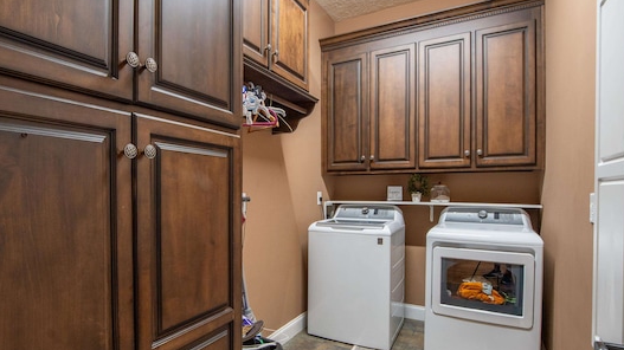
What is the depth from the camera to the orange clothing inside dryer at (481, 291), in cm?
229.5
